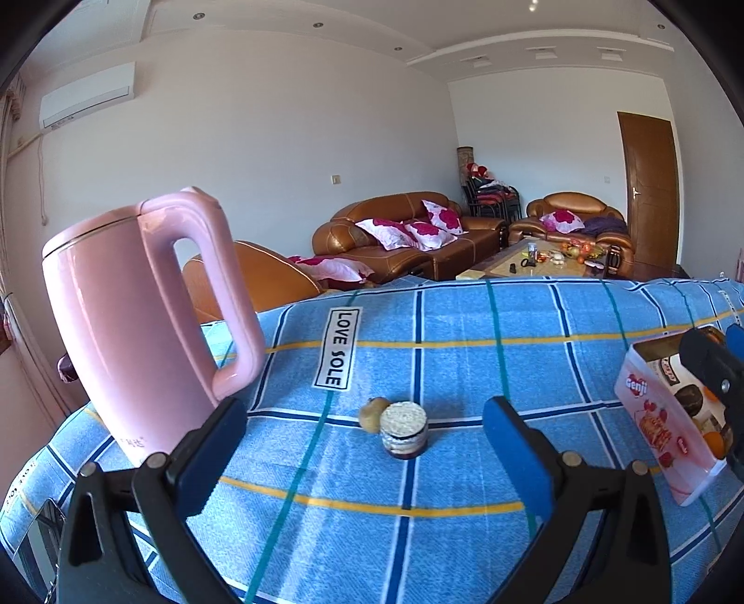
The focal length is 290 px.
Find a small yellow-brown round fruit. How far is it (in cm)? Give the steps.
Pixel: (370, 414)
Edges: (365, 431), (379, 396)
Size in pixels = √((379 - 365)² + (431 - 396)²) = 38 px
Real size ≈ 2.9 cm
Distance from the camera = focal length × real size / size in pixels = 290 × 2.9 / 38 = 22.1 cm
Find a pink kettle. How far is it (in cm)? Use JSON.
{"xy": [130, 330], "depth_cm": 14.8}
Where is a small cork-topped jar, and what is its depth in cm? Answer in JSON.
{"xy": [404, 422], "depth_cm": 18.4}
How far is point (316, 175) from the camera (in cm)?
230.8
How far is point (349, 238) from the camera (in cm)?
224.4
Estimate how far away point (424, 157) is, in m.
3.198
